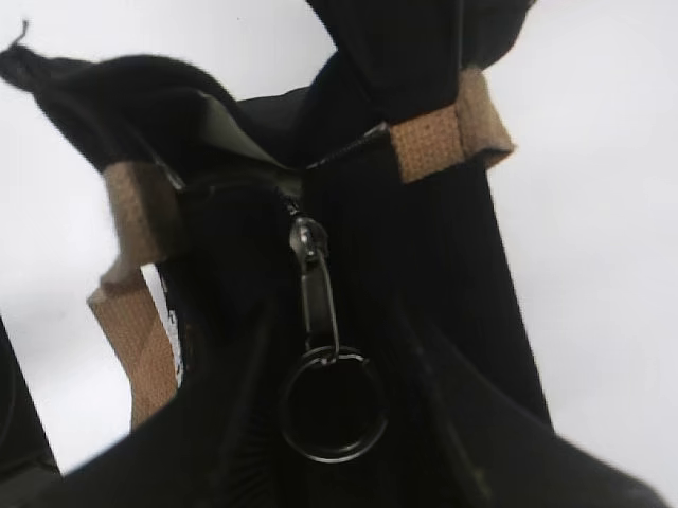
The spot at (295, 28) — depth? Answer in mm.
337 mm
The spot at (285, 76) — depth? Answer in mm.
334 mm
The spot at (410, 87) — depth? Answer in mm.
132 mm
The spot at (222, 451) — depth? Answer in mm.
66 mm
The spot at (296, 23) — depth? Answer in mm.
338 mm
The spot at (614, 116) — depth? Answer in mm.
361 mm
